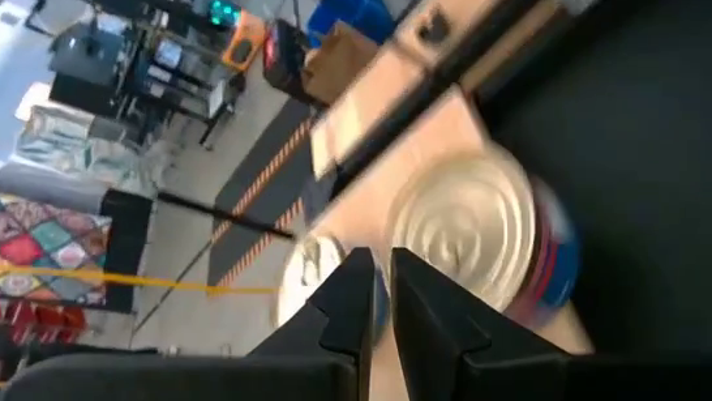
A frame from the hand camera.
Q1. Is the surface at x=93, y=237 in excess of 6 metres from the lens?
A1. no

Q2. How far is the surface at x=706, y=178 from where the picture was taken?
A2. Roughly 0.2 metres from the viewpoint.

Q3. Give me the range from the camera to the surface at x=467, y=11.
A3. Close to 0.4 metres.

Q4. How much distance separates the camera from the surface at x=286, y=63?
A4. Maybe 2.2 metres.

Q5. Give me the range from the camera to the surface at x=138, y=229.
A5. The depth is 4.9 metres.

